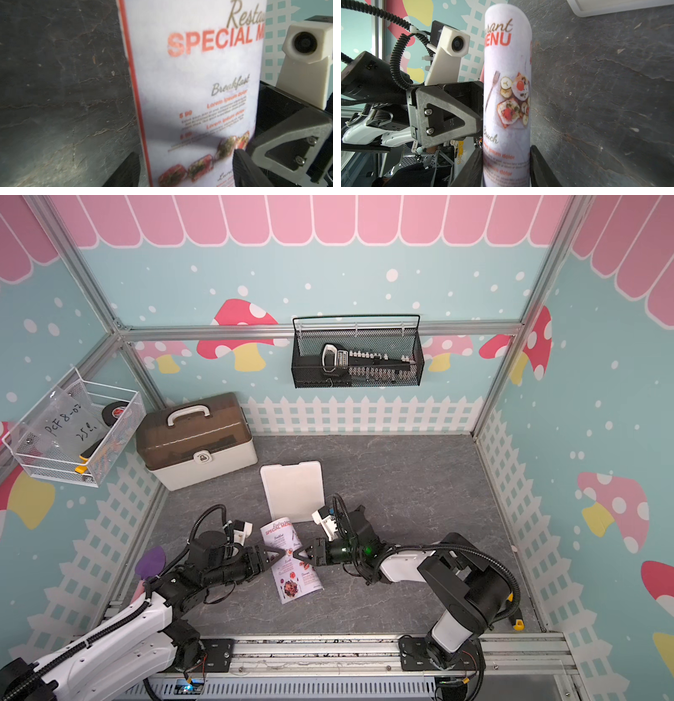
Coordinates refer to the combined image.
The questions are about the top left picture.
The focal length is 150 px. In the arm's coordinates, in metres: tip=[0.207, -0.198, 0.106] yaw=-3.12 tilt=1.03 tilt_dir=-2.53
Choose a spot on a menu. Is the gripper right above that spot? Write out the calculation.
Menu: at (195, 84)
Going straight down, the gripper lands at: (185, 160)
Gap right in the image ≈ -0.016 m (measured parallel to the ground, though from here the point appears right of the landing spot)
Gap up in the image ≈ 0.046 m
Image right, in the arm's axes = (cos(yaw), sin(yaw)) = (cos(-3.12), sin(-3.12)) = (-1.000, -0.022)
Image up, in the arm's axes = (-sin(yaw), cos(yaw)) = (0.022, -1.000)
Move = gap right × image right + gap up × image up = -0.016 × (-1.000, -0.022) + 0.046 × (0.022, -1.000) = (0.017, -0.046) m
Target = tip + move = (0.207, -0.198) + (0.017, -0.046) = (0.224, -0.244) m
Distance to move = √(0.017² + (-0.046)²) = 0.049 m
Lined up (within 0.02 m)? 0.049 ≥ 0.02, so no
